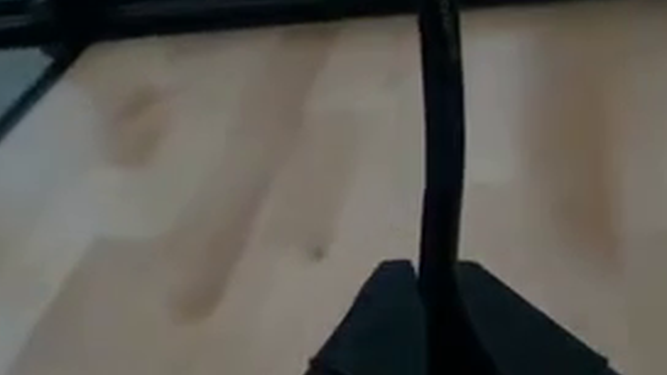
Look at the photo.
point-to-point distance the point at 658,310–the point at 597,251 (m): 0.039
foreground pick, the point at 597,251 vs the point at 361,361: point at 361,361
the point at 89,243 ↔ the point at 400,236 distance (m): 0.160
point-to-point distance the point at 361,361–the point at 150,79 (m): 0.492
more remote of the point at 400,236 and the point at 150,79: point at 150,79
viewer distance to the point at 658,310 (m): 0.300
depth of the point at 145,302 (m): 0.364
